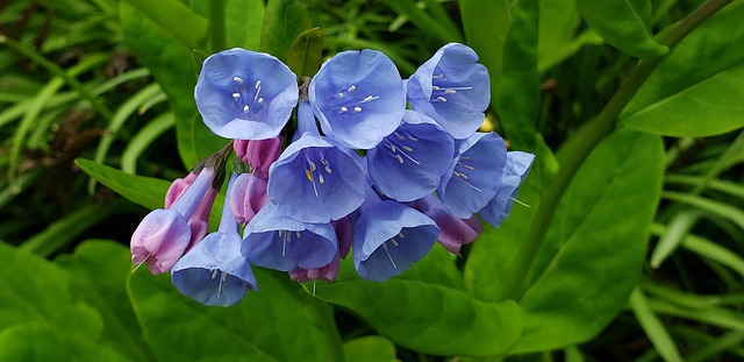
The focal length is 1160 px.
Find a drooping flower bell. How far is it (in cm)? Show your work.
Position in the image: (216, 265)
Endpoints: (204, 303), (235, 176)
Size in pixels = sqrt((235 - 204)^2 + (303 - 176)^2) = 131 px
Real size: about 2.5 cm
Depth = focal length * real size / size in pixels = 1160 * 2.5 / 131 = 22.1 cm
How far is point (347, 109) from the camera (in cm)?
21.1
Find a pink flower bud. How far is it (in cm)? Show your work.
Position in the image: (161, 240)
Endpoints: (138, 264), (178, 212)
Size in pixels = sqrt((178 - 138)^2 + (264 - 212)^2) = 66 px
Real size: about 1.2 cm
Depth = focal length * real size / size in pixels = 1160 * 1.2 / 66 = 21.1 cm
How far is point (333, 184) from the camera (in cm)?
21.1
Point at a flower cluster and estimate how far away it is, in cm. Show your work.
Position in the image: (334, 172)
Endpoints: (135, 232), (494, 134)
Size in pixels = sqrt((494 - 135)^2 + (232 - 134)^2) = 372 px
Real size: about 6.8 cm
Depth = focal length * real size / size in pixels = 1160 * 6.8 / 372 = 21.2 cm
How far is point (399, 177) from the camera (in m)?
0.214
